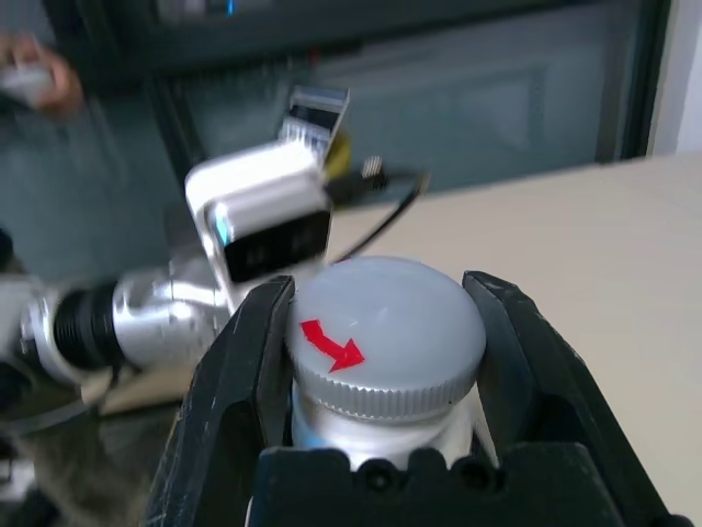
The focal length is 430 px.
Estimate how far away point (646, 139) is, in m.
1.165
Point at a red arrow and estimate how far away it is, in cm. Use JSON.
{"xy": [347, 356], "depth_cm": 9.5}
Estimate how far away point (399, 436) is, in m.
0.098
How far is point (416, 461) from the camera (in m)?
0.062
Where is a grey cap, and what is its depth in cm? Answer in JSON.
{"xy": [386, 334], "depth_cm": 9.9}
